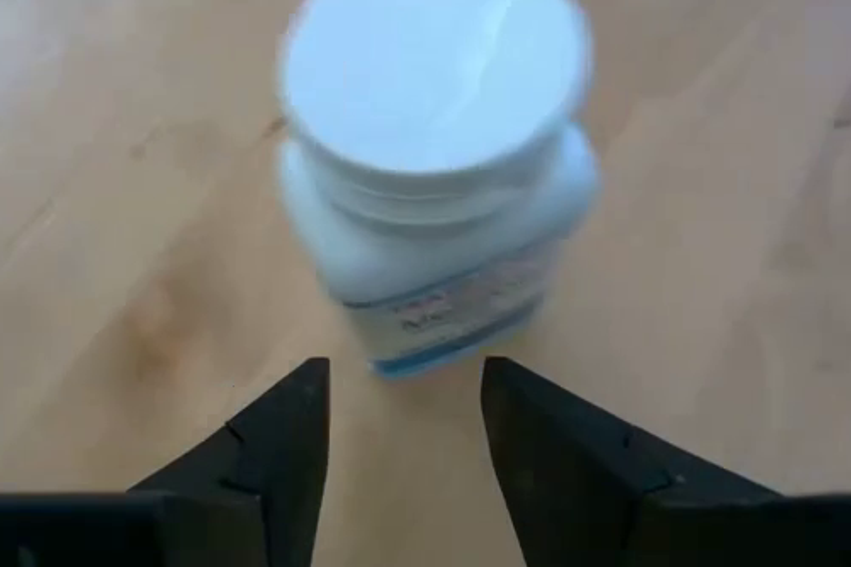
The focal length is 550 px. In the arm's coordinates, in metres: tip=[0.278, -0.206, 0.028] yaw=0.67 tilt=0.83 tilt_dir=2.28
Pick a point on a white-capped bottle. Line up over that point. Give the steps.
White-capped bottle: at (437, 167)
Spot straight below the gripper: (393, 418)
Error right in the image: about 0.003 m
Error up in the image: about 0.012 m
Image right, in the arm's axes = (cos(yaw), sin(yaw)) = (cos(0.67), sin(0.67)) = (0.784, 0.621)
Image up, in the arm's axes = (-sin(yaw), cos(yaw)) = (-0.621, 0.784)
Move = error right * image right + error up * image up = 0.003 * (0.784, 0.621) + 0.012 * (-0.621, 0.784) = (-0.005, 0.011) m
Goal = tip + move = (0.278, -0.206) + (-0.005, 0.011) = (0.273, -0.195) m
Distance to move = sqrt((-0.005)^2 + 0.011^2) = 0.012 m
Lined up to begin with (within 0.02 m)? 0.012 < 0.02, so yes
